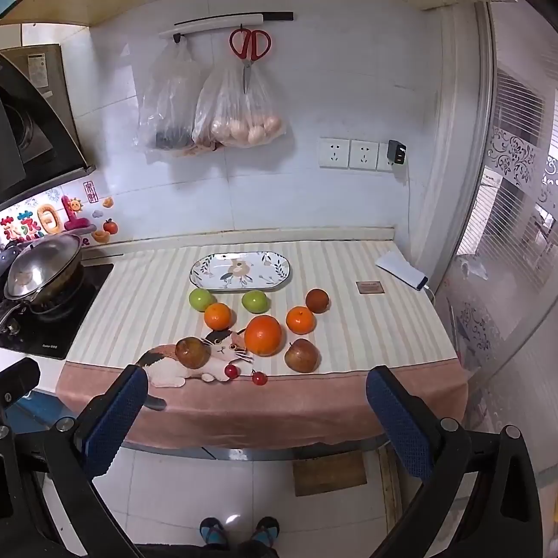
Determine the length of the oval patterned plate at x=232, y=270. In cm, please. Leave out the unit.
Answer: 28.4
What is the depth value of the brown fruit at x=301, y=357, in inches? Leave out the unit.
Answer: 19.5
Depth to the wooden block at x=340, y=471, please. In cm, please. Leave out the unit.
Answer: 80.5
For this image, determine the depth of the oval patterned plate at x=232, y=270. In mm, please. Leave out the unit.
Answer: 763
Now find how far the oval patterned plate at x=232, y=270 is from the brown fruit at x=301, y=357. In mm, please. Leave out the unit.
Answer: 363
